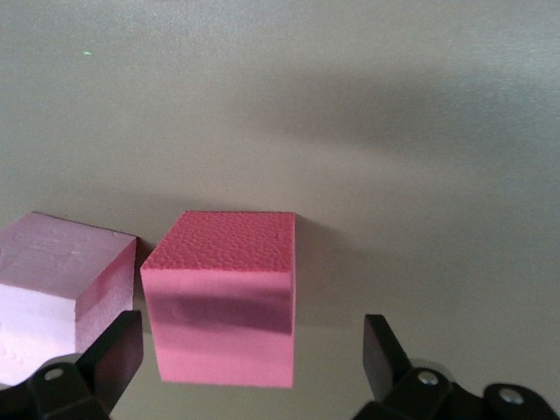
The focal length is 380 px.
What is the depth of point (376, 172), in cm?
18.8
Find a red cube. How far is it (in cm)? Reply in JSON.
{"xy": [224, 308], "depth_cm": 15.2}
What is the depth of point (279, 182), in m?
0.195
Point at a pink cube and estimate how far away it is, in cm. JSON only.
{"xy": [46, 289], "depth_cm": 16.0}
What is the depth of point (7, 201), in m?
0.211
